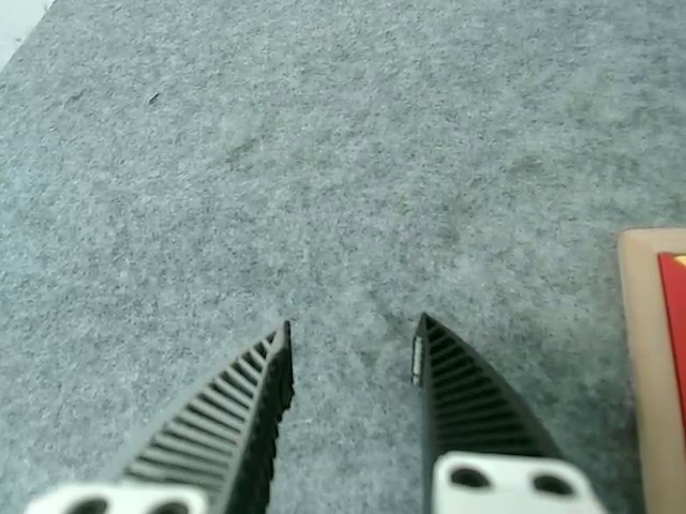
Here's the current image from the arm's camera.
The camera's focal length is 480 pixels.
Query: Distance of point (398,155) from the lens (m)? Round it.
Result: Around 0.21 metres
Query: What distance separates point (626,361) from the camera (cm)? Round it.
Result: Around 15 centimetres
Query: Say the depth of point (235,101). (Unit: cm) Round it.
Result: Around 26 centimetres
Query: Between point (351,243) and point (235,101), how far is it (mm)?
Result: Around 118 millimetres
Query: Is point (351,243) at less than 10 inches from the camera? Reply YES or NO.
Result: YES
